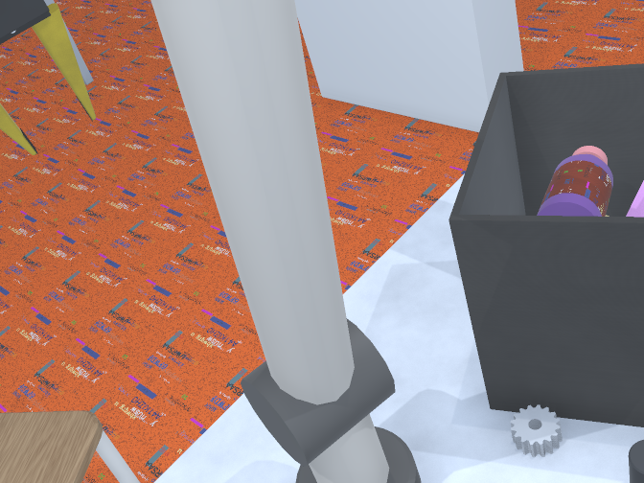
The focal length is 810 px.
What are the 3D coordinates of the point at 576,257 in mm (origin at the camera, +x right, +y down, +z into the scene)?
(177, 11, 570)

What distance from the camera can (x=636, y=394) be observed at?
2.114ft

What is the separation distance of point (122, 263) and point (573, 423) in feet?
6.341

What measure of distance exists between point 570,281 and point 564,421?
165mm

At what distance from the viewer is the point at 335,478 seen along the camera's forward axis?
0.620 metres

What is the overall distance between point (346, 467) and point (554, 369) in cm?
18.7

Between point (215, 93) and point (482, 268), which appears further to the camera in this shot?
point (482, 268)

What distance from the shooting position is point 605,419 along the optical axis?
0.678 metres

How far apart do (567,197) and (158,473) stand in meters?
1.421

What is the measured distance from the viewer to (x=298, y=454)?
0.575 metres

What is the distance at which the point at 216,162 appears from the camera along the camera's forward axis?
15.18 inches

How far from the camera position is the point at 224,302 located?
2.174 metres

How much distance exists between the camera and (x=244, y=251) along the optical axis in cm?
43.6

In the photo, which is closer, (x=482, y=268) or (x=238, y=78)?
(x=238, y=78)

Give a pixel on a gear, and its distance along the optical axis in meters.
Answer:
(536, 430), 0.671 meters

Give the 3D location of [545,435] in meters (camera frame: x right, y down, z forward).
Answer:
(0.182, 0.158, 0.666)

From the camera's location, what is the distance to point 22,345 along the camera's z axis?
2.265 meters
